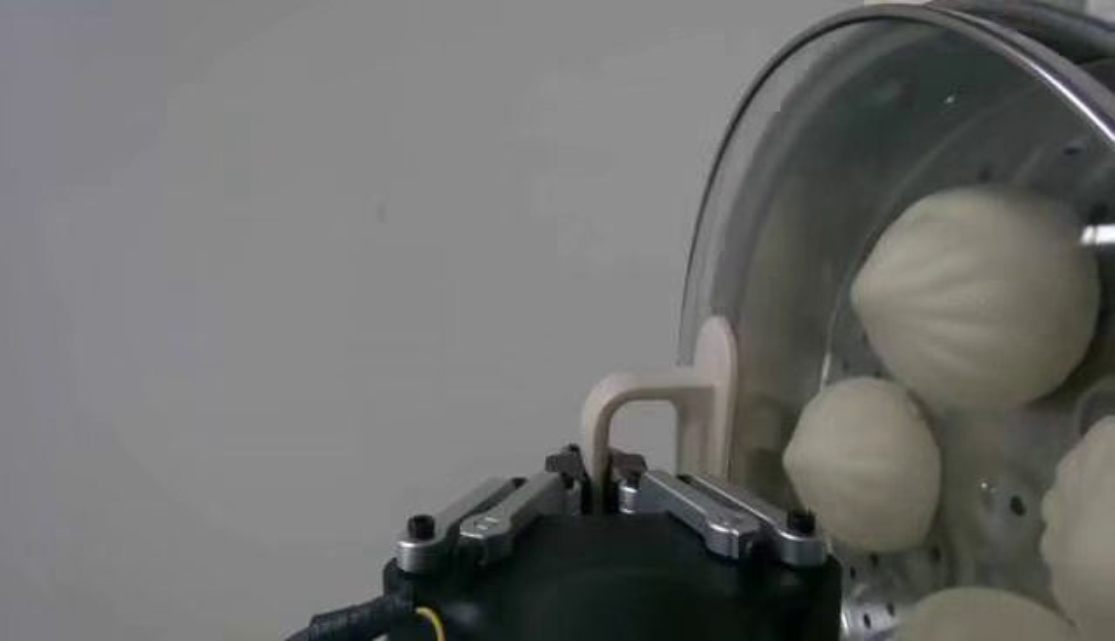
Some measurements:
(1) For a two-finger grasp, how wide is the baozi at <861, 458> (centimetres)?
Solution: 6.0 centimetres
